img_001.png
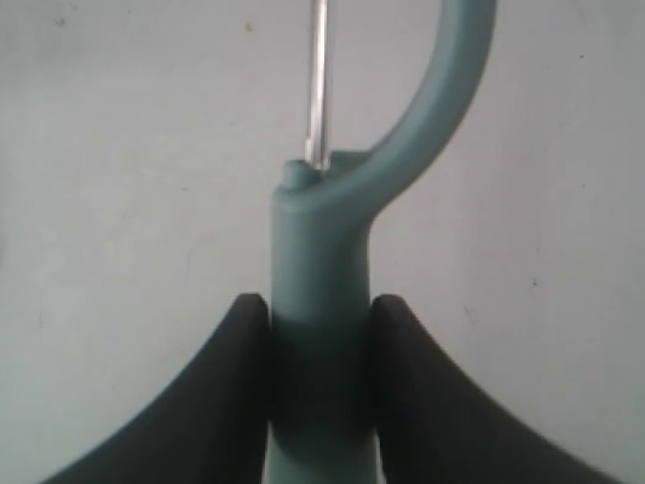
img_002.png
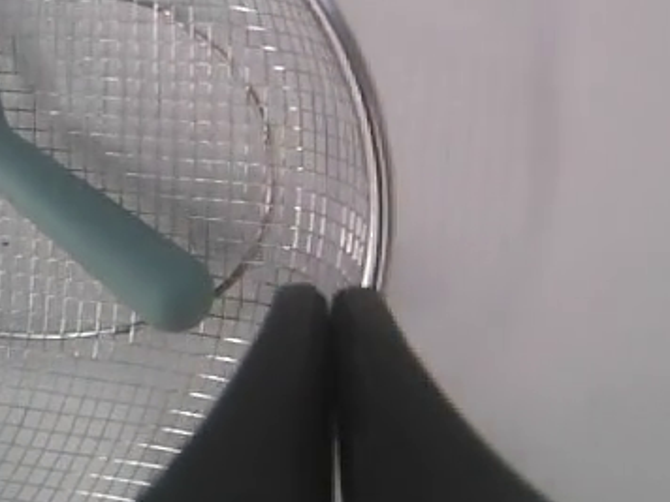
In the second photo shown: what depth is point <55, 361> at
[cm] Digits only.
32.9
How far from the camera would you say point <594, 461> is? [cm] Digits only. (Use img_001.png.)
23.9
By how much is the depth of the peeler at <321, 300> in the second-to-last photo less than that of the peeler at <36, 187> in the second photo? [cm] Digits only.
18.5
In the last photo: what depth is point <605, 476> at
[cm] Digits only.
29.6
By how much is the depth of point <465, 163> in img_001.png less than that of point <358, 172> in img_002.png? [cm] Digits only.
7.6
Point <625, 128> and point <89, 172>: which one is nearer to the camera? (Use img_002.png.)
point <625, 128>
